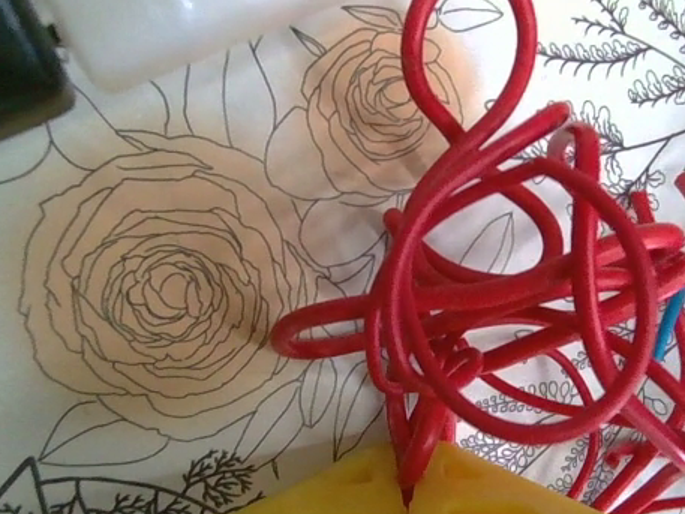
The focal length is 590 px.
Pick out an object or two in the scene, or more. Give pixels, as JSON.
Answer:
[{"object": "red wire", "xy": [511, 276]}]

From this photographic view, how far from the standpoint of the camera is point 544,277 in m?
0.07

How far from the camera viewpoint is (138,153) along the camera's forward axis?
0.08 meters

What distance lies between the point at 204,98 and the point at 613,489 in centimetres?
10.0

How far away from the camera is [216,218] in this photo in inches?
3.37

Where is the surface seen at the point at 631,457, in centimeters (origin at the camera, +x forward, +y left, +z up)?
(10.9, -5.7, -4.0)

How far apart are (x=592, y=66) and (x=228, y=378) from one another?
0.08 m

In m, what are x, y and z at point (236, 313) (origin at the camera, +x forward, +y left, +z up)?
(0.087, 0.015, -0.008)

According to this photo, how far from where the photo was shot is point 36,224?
7.9cm

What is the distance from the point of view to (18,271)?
0.08 m

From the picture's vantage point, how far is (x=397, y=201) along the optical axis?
9.4 cm

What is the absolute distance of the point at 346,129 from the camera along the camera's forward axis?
91 millimetres

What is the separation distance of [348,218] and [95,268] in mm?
36

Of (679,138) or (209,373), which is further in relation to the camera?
(679,138)

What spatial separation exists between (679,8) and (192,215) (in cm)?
10.0

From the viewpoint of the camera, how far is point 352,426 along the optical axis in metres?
0.09
